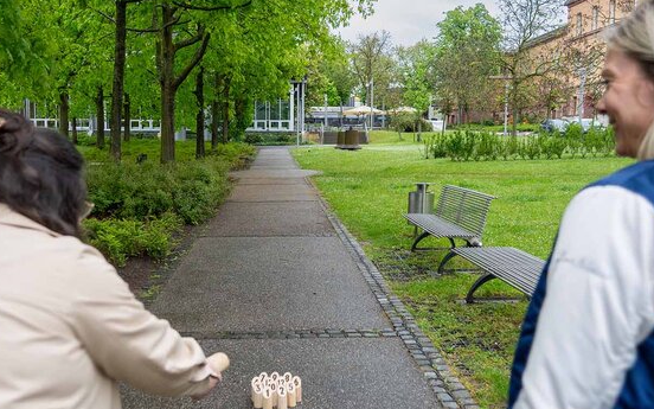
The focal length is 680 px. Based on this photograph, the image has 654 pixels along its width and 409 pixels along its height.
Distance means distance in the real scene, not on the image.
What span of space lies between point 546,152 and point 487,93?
45.6ft

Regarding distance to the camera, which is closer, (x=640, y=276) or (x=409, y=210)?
(x=640, y=276)

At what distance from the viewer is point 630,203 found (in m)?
1.26

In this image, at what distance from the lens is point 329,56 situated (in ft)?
65.4

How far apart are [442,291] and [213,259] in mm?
3181

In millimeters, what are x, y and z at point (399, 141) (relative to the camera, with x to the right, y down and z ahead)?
(5768, -4989, 54514)

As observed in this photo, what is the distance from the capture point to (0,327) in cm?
129

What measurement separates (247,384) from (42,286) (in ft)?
11.1

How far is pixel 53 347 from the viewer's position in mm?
1334

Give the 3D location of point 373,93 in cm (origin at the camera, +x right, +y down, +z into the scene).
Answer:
(511, -1228, 7554)

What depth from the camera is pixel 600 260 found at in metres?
1.25

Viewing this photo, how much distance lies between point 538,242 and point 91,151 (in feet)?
80.1

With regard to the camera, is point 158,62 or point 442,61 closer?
point 158,62

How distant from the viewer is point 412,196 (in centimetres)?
1082

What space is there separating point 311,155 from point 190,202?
2532 cm

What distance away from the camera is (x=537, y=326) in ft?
4.49

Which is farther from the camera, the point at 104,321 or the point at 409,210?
the point at 409,210

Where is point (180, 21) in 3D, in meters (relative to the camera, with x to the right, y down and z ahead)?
(-3.21, -3.99, 14.80)

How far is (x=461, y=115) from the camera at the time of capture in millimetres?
63232

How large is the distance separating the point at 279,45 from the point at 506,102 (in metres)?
22.1

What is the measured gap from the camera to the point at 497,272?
242 inches

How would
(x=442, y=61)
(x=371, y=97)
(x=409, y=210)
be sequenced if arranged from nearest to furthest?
(x=409, y=210)
(x=442, y=61)
(x=371, y=97)

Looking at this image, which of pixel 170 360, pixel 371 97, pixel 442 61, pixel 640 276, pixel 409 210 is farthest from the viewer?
pixel 371 97
